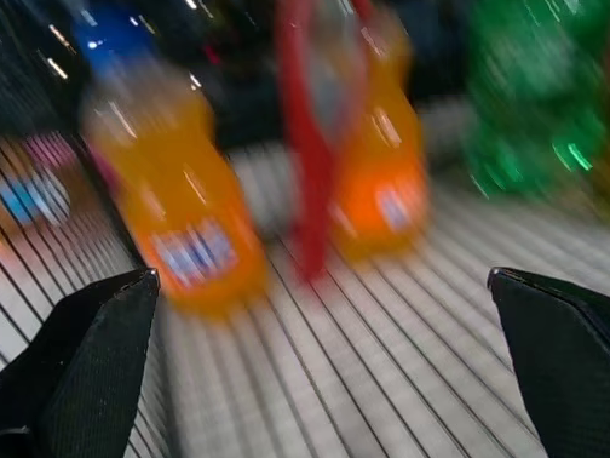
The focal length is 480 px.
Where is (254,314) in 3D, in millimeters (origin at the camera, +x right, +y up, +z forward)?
(-26, -44, 245)

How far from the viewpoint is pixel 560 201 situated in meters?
0.266

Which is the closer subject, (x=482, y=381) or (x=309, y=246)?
(x=482, y=381)

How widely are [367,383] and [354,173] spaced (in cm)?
10.2

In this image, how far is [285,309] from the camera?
244mm

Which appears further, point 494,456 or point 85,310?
point 494,456

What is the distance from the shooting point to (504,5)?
0.806ft

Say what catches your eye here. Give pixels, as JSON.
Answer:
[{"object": "opener", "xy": [312, 141]}]

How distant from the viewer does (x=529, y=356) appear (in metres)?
0.089

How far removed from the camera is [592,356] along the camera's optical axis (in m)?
0.070

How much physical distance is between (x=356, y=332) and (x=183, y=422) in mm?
86

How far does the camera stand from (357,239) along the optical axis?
0.861ft

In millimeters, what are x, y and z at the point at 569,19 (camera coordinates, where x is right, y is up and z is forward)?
(127, 101, 238)

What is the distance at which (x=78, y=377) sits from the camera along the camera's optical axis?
6.3cm

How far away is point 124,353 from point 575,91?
261 millimetres

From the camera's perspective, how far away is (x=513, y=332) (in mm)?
96

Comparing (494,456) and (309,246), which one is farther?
(309,246)

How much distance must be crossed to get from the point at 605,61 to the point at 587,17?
0.023m
